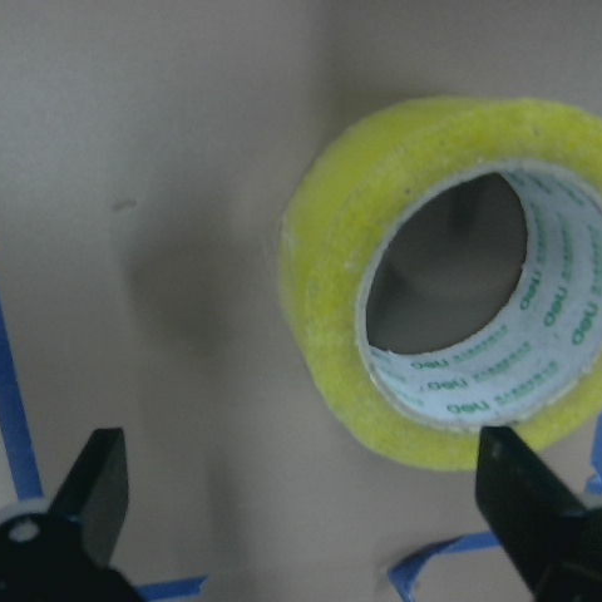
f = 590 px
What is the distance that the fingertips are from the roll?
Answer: ~0.096 metres
